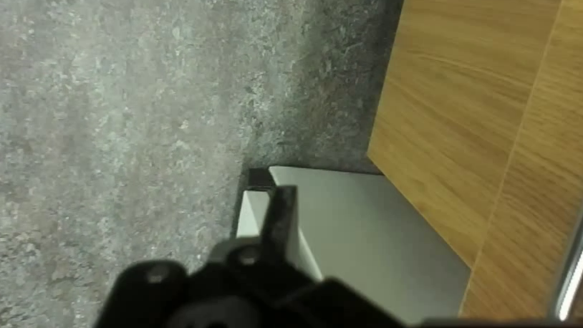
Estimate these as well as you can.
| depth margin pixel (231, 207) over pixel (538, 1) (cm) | 51.8 |
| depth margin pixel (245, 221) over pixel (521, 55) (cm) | 33.4 |
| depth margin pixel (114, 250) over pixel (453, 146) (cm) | 38.7 |
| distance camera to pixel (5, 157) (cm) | 89.1 |
